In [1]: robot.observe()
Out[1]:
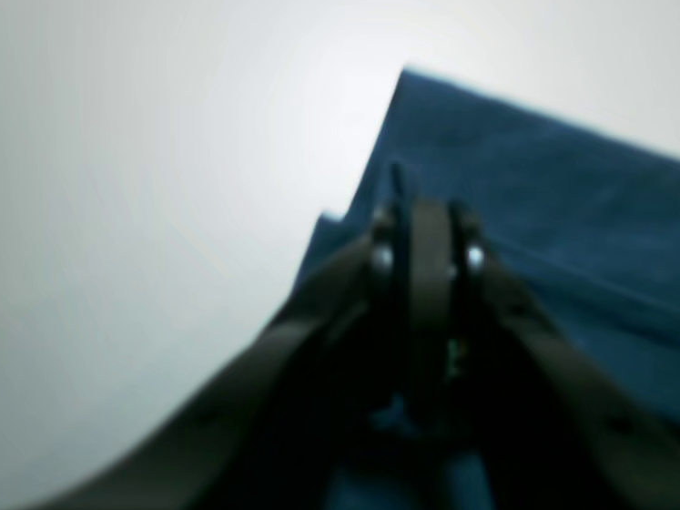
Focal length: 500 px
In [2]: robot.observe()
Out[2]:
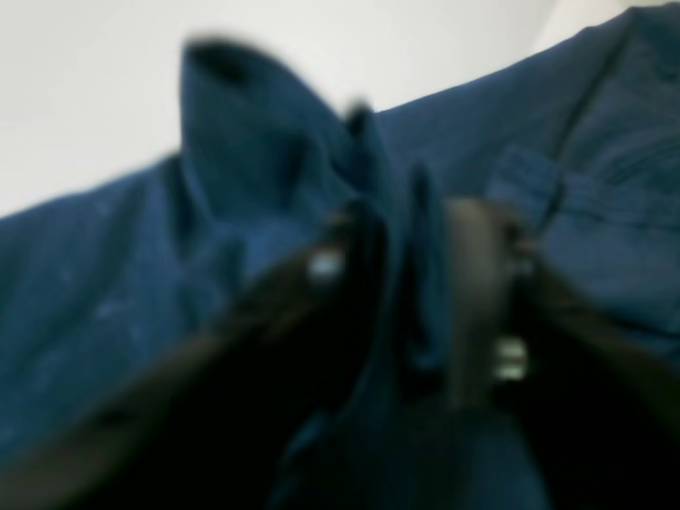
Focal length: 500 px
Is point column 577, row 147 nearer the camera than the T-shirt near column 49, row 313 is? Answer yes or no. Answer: No.
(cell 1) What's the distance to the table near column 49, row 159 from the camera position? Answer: Somewhere near 165 mm.
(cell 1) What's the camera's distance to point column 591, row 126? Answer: That's 159 mm.
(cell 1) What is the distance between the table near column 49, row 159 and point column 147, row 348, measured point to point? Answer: The distance is about 67 mm.
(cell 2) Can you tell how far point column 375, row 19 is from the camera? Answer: Point column 375, row 19 sits about 215 mm away.
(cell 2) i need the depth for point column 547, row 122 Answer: About 192 mm from the camera.
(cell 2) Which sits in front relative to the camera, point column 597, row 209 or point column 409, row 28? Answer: Going with point column 597, row 209.
